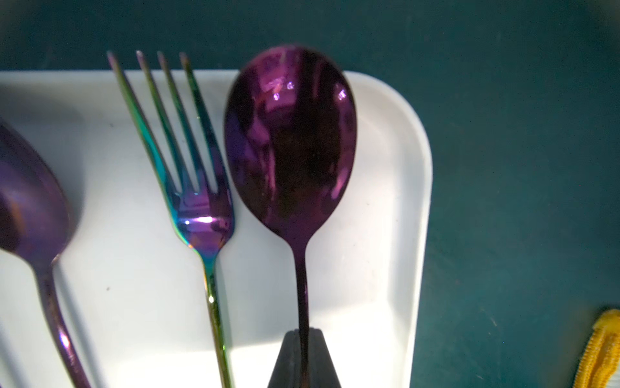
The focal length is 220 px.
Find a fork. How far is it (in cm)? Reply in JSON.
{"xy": [201, 209], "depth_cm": 8.3}
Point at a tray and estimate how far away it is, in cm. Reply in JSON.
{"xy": [128, 274], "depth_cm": 9.1}
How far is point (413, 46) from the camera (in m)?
0.085
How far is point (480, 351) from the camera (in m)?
0.133
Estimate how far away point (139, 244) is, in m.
0.088
